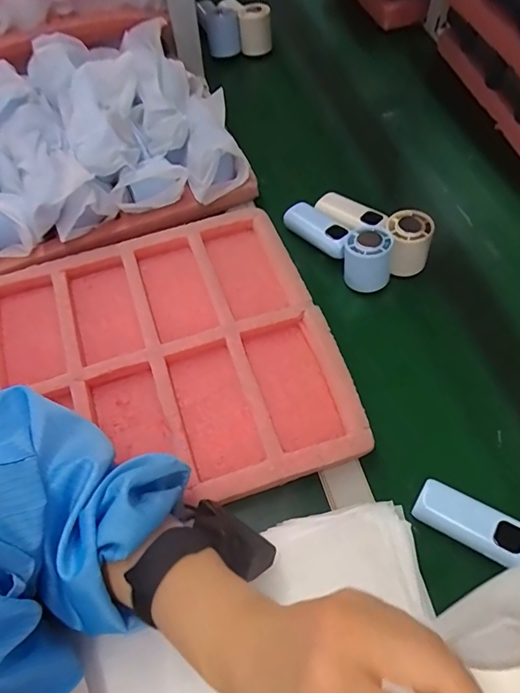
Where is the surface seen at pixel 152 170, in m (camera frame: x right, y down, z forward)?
(-0.132, -0.214, 0.587)

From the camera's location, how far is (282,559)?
0.358 meters

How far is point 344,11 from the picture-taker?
1.190 m

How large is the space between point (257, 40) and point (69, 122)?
42.7 centimetres

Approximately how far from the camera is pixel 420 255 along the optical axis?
545 millimetres

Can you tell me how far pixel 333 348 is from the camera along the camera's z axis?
485mm

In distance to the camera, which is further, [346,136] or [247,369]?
[346,136]

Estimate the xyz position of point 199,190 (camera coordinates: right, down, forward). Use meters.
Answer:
(-0.074, -0.191, 0.586)

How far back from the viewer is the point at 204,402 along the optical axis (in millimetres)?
466

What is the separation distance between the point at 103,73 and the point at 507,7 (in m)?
0.546

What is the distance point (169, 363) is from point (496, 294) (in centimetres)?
64.2

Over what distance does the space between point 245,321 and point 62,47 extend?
0.432 metres

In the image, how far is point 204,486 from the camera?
0.403 metres

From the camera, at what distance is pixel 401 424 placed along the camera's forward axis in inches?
19.66

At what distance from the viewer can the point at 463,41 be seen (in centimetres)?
81.2

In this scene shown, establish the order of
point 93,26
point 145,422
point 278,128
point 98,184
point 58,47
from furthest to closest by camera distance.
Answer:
point 278,128 > point 93,26 > point 58,47 > point 98,184 > point 145,422

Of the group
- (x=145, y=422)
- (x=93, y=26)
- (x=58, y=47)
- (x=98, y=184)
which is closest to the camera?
(x=145, y=422)

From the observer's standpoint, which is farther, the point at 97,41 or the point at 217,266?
the point at 97,41

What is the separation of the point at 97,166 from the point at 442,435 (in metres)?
0.496

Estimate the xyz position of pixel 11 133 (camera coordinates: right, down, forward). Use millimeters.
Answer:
(-304, -258, 586)

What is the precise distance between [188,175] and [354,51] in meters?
0.932

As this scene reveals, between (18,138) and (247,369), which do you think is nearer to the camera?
(247,369)

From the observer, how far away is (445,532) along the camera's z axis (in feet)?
1.290
